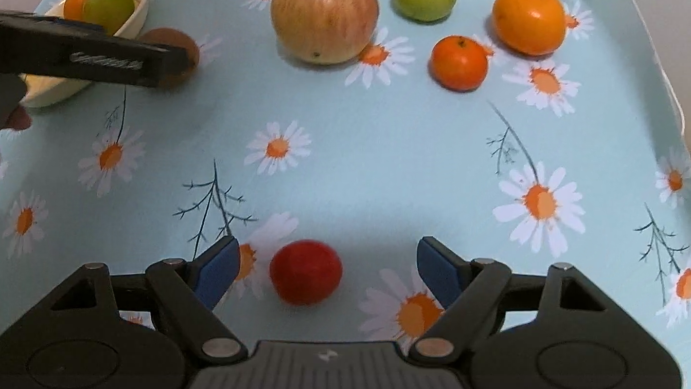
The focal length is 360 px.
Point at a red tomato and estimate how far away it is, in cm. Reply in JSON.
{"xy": [306, 270], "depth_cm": 15.4}
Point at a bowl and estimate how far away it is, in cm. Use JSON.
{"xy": [44, 90], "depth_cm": 23.3}
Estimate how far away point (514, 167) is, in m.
0.195
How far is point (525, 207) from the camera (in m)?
0.182
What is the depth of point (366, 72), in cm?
24.7
